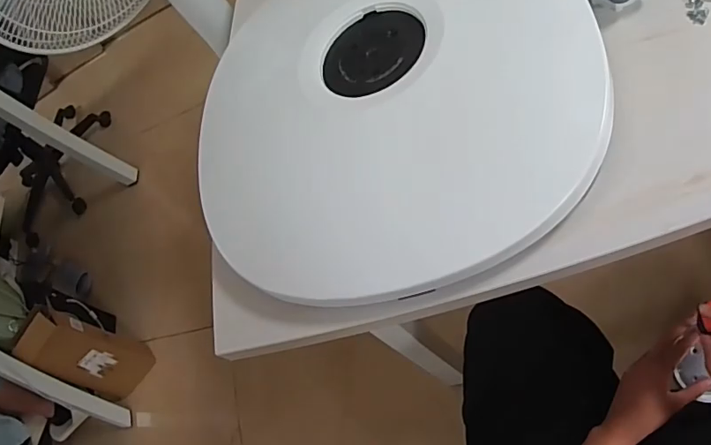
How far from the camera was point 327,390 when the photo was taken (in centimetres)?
123.5

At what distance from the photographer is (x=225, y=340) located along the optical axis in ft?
1.569

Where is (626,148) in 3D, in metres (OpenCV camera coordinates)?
(0.206, -0.055, 0.376)

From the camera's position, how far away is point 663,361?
20.45 inches

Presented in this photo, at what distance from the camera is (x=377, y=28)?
488mm

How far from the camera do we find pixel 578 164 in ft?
1.197

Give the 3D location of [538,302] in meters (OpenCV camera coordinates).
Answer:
(0.254, 0.118, 0.734)

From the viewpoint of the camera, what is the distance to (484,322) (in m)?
0.733

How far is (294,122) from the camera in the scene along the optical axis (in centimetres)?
47.9

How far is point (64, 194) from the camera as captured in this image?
184.2cm

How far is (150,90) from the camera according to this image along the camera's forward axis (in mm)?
1867

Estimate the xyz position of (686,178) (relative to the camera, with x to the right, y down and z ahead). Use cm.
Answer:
(24.2, -2.8, 34.7)
